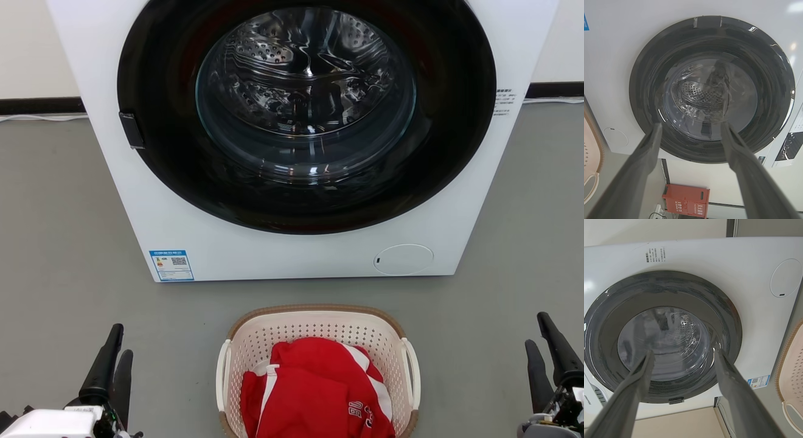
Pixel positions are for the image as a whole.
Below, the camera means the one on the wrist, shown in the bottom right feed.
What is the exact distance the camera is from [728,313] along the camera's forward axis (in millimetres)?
403

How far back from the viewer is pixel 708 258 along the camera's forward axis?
0.356 metres

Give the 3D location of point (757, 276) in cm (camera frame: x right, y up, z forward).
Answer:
(17.1, 13.7, 40.5)

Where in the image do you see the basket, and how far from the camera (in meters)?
(795, 377), 0.449 meters

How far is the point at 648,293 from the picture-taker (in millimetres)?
336

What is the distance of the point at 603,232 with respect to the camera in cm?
61.9

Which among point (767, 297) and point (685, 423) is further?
point (685, 423)

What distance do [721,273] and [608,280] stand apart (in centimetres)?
27.8

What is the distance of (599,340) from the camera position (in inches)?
14.73

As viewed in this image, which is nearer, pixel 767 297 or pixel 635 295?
pixel 635 295

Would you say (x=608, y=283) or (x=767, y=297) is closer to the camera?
(x=608, y=283)

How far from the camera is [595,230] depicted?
2.000 feet

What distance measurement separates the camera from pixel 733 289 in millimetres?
408

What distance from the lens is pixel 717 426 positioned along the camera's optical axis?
3.432 ft

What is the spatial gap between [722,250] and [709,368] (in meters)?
0.366

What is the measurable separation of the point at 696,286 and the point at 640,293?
0.426 ft

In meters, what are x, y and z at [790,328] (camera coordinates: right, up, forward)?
(0.337, 0.000, 0.533)

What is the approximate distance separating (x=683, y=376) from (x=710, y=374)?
0.102 m
